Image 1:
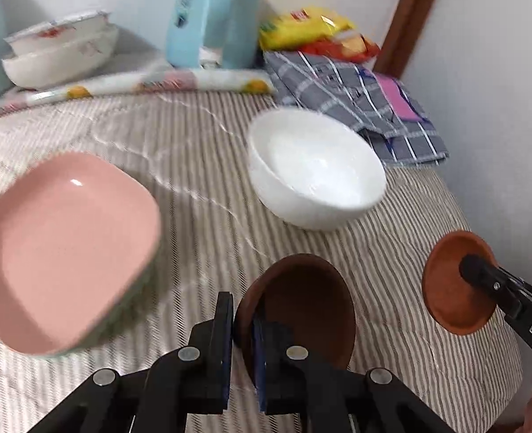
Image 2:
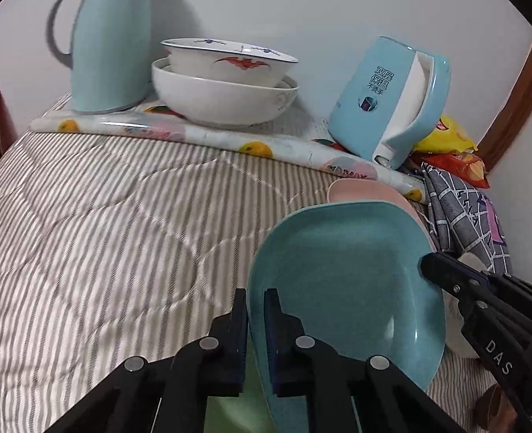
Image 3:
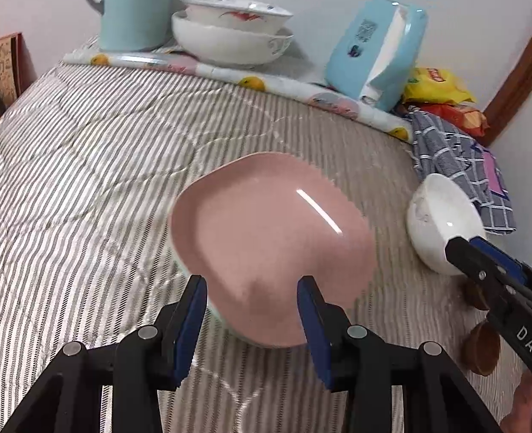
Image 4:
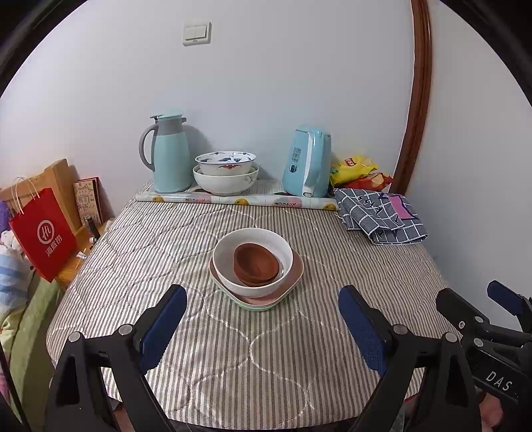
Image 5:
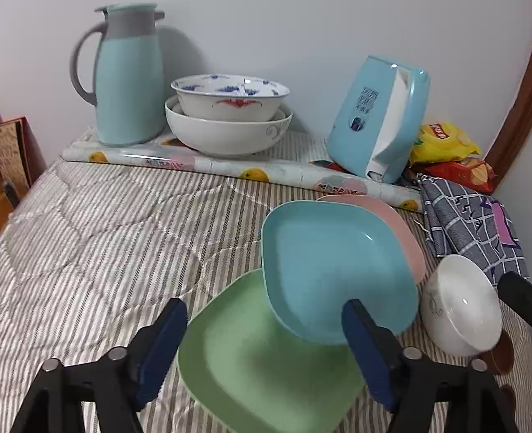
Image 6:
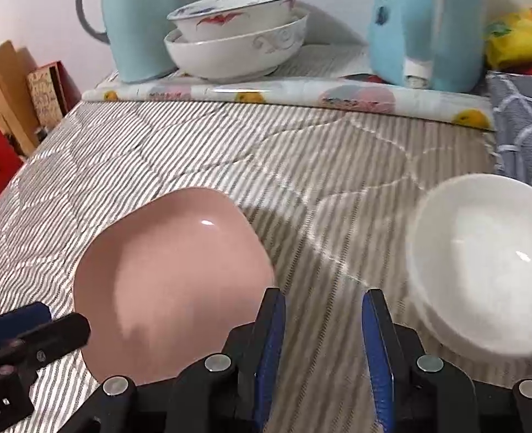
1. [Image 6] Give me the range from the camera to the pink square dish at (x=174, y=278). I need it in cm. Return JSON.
{"result_cm": 24.6}
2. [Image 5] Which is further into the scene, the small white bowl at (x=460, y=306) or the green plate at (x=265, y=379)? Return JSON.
{"result": "small white bowl"}
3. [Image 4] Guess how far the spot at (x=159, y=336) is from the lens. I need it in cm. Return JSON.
{"result_cm": 7.6}
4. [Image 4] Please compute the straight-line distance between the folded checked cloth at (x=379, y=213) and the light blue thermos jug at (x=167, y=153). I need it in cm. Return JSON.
{"result_cm": 62.0}
